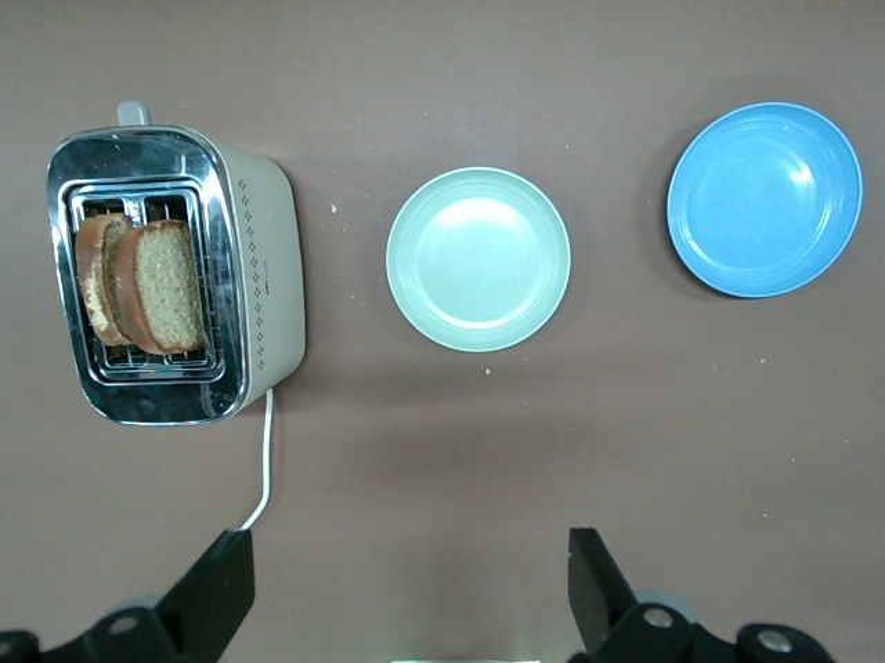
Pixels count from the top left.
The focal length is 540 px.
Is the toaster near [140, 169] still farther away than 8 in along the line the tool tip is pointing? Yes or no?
Yes

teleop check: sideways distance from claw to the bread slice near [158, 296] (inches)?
left 8.4

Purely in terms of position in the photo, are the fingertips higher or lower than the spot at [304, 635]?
Higher

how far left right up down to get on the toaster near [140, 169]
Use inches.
left 9.2 and up 6.8

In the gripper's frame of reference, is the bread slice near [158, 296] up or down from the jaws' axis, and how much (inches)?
up 2.8

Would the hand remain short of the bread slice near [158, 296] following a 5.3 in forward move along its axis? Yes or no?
Yes

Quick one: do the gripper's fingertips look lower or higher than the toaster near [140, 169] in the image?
Lower

